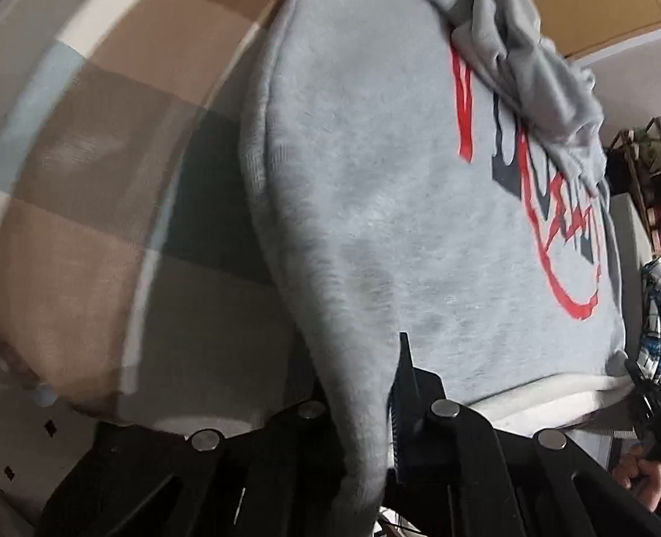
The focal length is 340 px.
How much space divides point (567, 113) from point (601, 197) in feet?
0.84

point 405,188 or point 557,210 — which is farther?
point 557,210

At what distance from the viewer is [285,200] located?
0.10 meters

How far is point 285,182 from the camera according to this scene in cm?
10.4

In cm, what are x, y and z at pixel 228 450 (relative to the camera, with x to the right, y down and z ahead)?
(-2.5, 4.2, 6.9)

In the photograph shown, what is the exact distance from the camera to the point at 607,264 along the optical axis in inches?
14.27

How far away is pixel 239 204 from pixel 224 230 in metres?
0.01

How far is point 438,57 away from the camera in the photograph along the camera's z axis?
20.6 centimetres

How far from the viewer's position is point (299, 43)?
137 mm

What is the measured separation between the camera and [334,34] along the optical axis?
15.5 cm

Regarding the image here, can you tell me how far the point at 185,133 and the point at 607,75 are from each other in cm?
240.2

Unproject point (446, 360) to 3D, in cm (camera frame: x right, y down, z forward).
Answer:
(5.6, 4.6, 15.9)

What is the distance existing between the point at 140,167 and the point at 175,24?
73mm

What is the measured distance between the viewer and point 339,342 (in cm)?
8.8

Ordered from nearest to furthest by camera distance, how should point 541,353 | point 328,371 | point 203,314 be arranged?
1. point 328,371
2. point 203,314
3. point 541,353

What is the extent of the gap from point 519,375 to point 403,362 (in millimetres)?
144

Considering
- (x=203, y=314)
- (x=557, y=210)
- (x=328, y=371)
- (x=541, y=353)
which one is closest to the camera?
(x=328, y=371)

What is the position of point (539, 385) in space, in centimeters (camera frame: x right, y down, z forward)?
(14.2, 8.4, 19.6)

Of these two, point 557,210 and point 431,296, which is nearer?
point 431,296

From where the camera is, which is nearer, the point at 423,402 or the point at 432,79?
the point at 423,402

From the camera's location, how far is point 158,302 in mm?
109

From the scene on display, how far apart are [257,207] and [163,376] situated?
66 millimetres

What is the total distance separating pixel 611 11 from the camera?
3.319 feet
